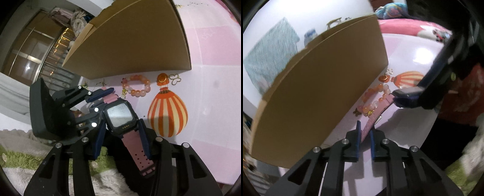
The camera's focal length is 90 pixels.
<question>camera to the black digital watch at x=122, y=116 distance pls
Give it in cm. Tell me briefly.</question>
<answer>Roughly 11.1 cm.</answer>
<question>How far is the spot at pixel x=193, y=109 from me, looking through this camera, in cm? Tell me briefly.</question>
<answer>It's 9.2 cm away.</answer>
<question>How far does the spot at pixel x=197, y=131 lie from the point of view of this shot, in cm? Tell me briefly.</question>
<answer>Somewhere near 8.1 cm.</answer>
<question>Which is farther away in this picture, the spot at pixel x=139, y=87 or the spot at pixel x=132, y=137? Tell me briefly.</question>
<answer>The spot at pixel x=139, y=87 is deeper.</answer>
<question>Can you tell how far the spot at pixel x=148, y=79 is from the camera, in cm? Tell me briefly.</question>
<answer>About 14.7 cm.</answer>
